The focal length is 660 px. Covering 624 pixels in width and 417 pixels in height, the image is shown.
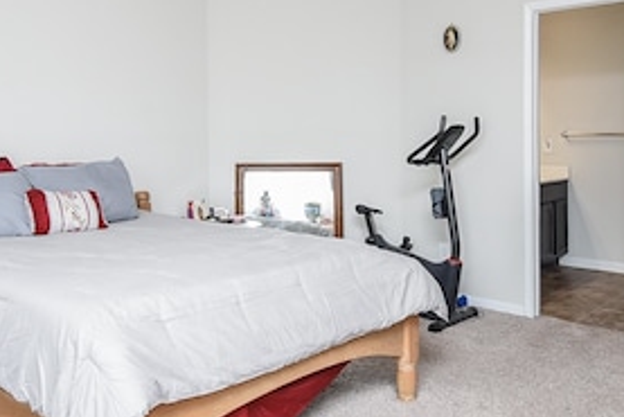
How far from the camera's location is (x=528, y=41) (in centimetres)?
412

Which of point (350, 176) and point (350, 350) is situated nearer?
point (350, 350)

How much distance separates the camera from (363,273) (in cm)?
272

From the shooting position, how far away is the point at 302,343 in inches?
94.8

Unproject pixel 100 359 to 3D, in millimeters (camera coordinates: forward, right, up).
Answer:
(1815, -579, -403)

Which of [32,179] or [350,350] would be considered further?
[32,179]

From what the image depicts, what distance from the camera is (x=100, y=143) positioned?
4.06m

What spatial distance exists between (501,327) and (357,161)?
4.92ft

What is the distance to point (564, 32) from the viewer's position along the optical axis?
5621 millimetres

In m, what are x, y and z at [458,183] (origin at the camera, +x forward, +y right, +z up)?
(4.54, 0.99, 0.19)

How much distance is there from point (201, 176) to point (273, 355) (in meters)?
2.63

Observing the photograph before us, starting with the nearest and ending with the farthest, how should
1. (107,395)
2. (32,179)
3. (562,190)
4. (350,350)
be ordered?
(107,395) < (350,350) < (32,179) < (562,190)

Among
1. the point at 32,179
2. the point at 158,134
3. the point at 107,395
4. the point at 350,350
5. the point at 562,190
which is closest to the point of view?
the point at 107,395

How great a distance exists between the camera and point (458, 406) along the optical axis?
293 centimetres

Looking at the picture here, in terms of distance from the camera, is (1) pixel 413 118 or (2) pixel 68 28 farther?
(1) pixel 413 118

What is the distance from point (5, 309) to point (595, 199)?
16.0ft

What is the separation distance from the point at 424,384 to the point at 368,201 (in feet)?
6.10

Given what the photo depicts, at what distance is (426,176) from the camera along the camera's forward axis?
15.4 feet

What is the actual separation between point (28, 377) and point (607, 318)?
3518 mm

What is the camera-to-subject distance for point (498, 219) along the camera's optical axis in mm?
4395

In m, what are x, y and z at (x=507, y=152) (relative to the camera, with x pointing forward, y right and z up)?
(4.28, 1.25, 0.38)

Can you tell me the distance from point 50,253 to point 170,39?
221 centimetres

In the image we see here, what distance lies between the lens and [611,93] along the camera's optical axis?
5440mm
